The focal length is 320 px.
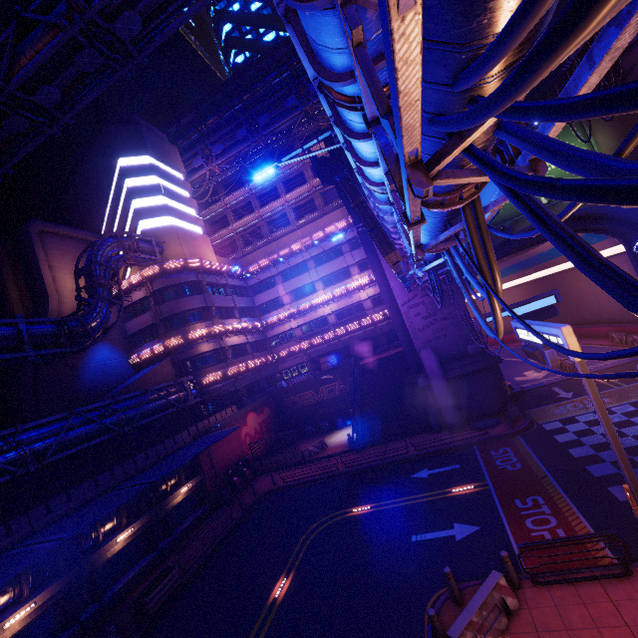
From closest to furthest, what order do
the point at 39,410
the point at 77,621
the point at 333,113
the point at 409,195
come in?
1. the point at 409,195
2. the point at 333,113
3. the point at 77,621
4. the point at 39,410

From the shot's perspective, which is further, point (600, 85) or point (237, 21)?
point (237, 21)

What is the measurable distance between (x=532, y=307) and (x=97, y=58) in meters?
26.7

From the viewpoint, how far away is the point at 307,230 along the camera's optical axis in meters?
42.5

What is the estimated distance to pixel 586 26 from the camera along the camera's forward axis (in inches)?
43.0

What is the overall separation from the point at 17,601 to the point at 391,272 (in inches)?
1102

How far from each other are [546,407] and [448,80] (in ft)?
82.9

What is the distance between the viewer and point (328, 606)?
12141mm

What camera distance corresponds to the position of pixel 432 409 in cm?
2595

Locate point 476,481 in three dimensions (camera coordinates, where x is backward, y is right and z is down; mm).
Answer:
(-16469, 8106, 8415)

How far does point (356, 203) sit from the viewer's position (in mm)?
8891

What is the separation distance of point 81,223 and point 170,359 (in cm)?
2008

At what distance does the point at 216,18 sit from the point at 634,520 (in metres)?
105

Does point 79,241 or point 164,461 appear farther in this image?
point 79,241

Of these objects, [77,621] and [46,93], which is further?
[77,621]

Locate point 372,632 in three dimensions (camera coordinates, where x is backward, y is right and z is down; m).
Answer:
(-10.46, 1.75, 10.28)

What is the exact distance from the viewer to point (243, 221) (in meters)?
51.8

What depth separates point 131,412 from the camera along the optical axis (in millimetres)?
20344

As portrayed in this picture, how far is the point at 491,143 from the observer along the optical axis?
14.6 feet

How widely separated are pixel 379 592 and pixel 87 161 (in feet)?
153

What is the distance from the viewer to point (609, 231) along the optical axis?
25219mm

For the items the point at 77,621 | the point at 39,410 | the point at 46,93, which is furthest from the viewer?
the point at 39,410

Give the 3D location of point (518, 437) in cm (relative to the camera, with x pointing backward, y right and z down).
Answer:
(-1933, 1211, 716)
